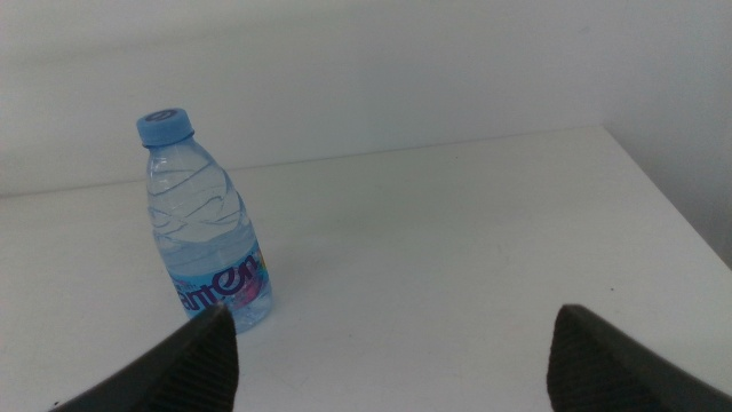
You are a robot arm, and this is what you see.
The forward distance from the fingertips along the gripper's axis to the bottle is 8.4 in.
The bottle lies to the gripper's left.
